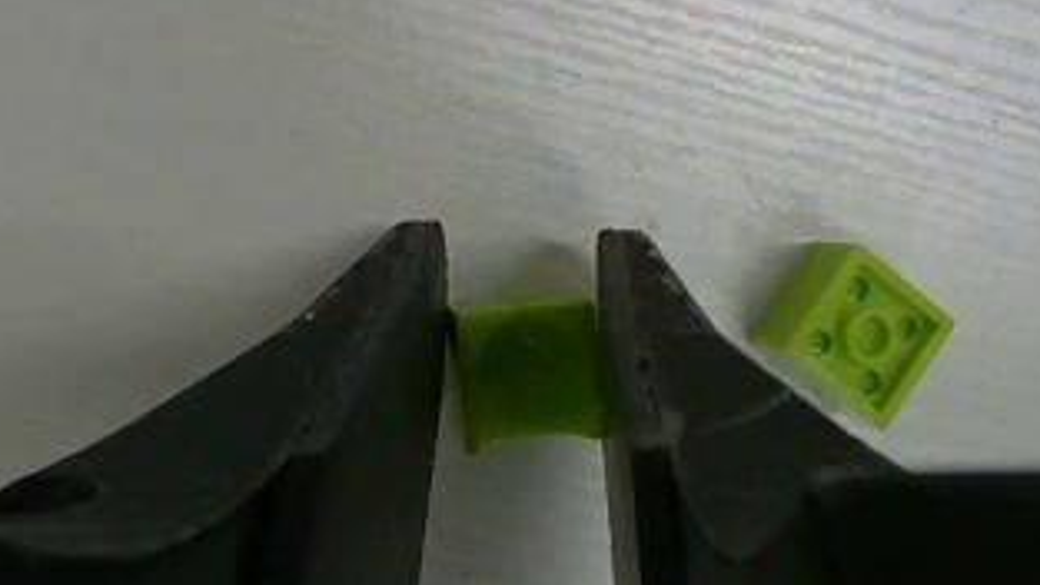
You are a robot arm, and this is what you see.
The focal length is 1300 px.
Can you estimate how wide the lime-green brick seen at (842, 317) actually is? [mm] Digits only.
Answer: 19
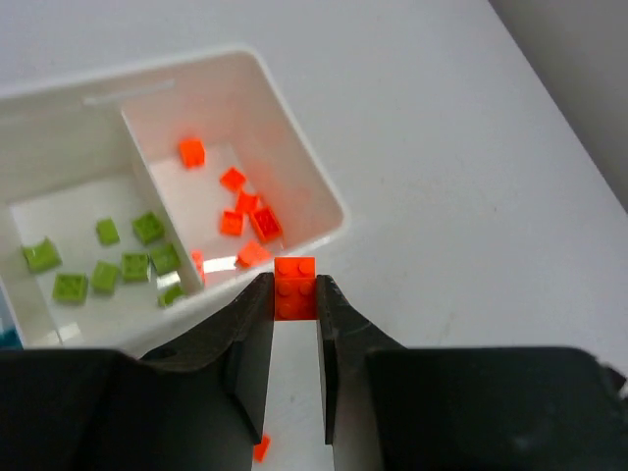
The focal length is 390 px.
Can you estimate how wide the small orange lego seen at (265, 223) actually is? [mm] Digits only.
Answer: 19
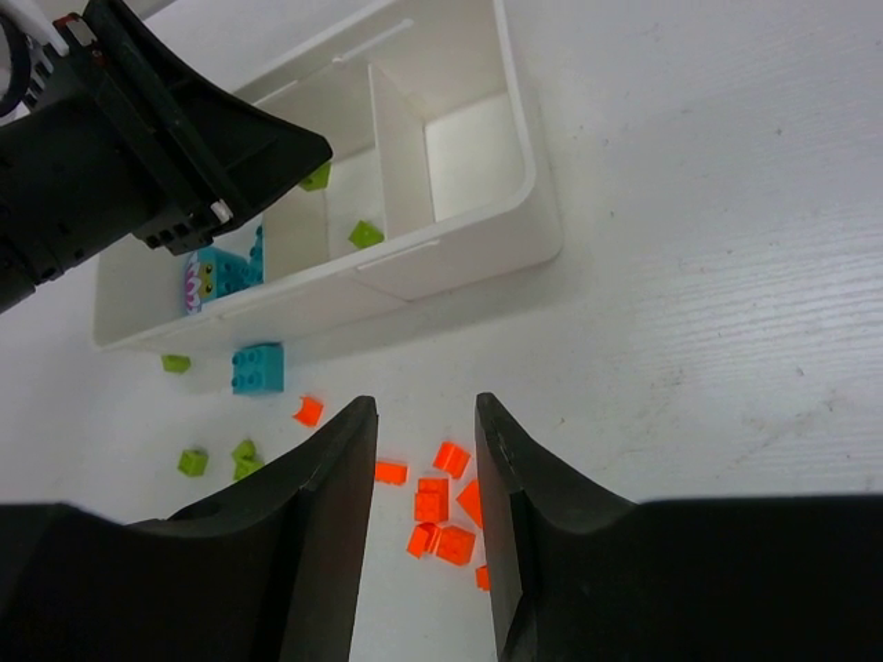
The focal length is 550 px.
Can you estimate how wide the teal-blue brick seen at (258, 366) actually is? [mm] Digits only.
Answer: 36
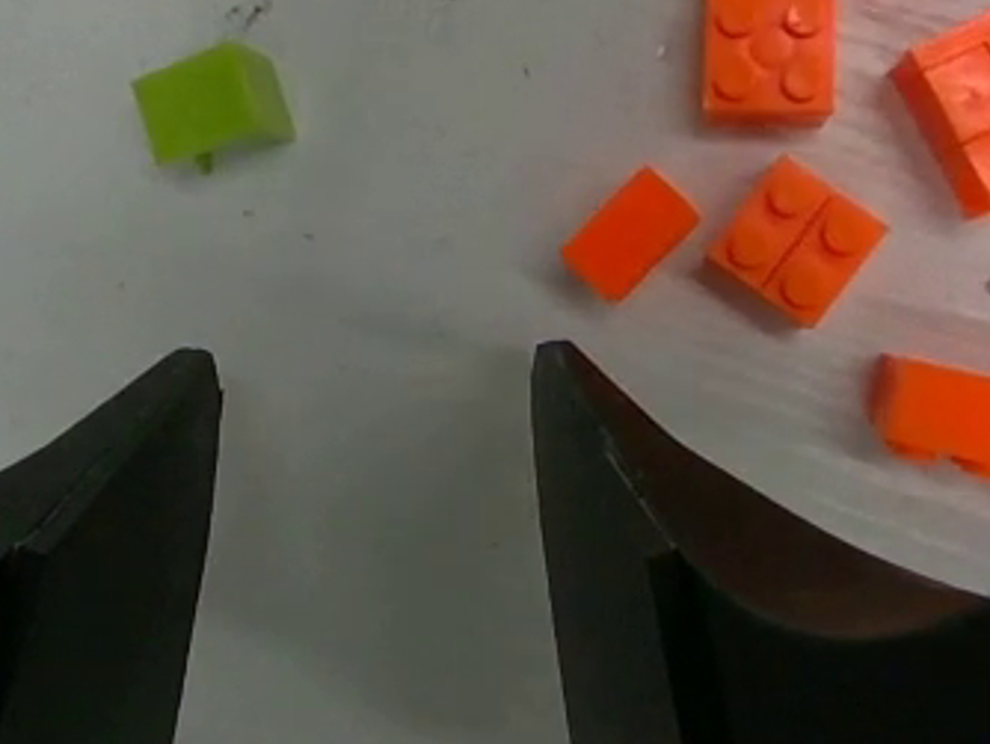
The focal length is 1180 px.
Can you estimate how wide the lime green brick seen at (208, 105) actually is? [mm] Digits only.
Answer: 19
